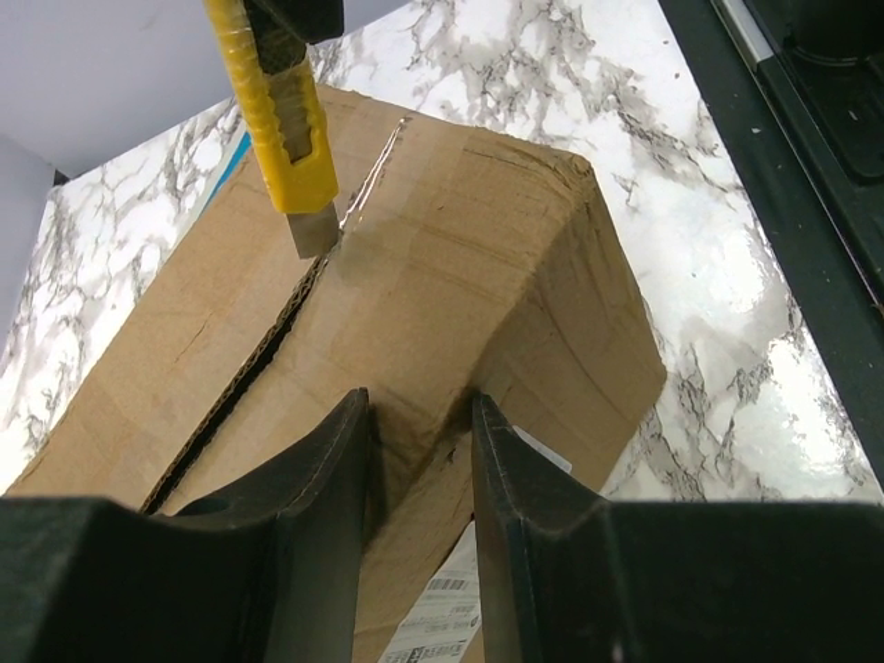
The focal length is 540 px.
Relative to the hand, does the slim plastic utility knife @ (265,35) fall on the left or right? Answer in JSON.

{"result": "left"}

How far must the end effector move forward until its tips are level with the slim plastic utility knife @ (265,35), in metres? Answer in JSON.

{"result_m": 0.055}

